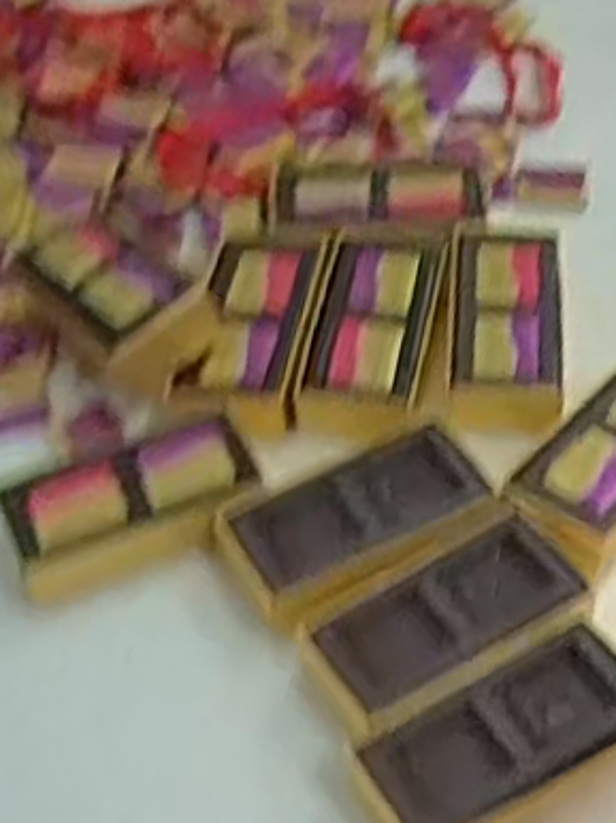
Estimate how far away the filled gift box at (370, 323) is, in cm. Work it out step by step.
Opposite edges: (392, 230), (348, 437)
Physical size: about 10.3 cm
Apparent size = sqrt((392 - 348)^2 + (437 - 230)^2) = 212 px
Focal length: about 1340 px
Distance from the camera = focal length * physical size / apparent size = 1340 * 10.3 / 212 = 65.1 cm
